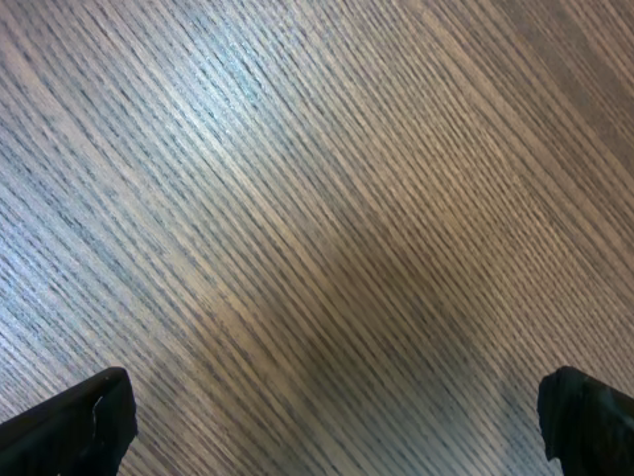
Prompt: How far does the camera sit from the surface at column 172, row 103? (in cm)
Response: 11.7

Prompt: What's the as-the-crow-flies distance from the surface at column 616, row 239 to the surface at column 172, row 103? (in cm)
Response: 13.5

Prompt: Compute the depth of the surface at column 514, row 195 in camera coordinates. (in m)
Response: 0.122

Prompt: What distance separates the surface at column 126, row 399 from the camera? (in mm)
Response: 96

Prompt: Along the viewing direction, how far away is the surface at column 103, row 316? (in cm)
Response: 11.9

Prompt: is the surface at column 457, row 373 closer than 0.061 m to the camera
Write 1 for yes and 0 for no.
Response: 0

